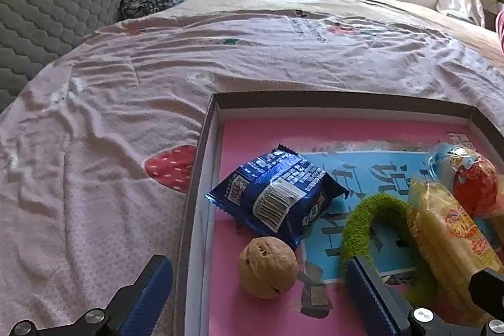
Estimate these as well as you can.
Cropping in from just one edge, from which edge, top or bottom, would the walnut survive longer than the blue foil snack packet located at column 278, row 192?
A: bottom B: top
=> B
With image rows numbered from the top starting at zero, is the row number of the blue foil snack packet located at column 278, row 192 smaller than that of the walnut?
A: no B: yes
=> B
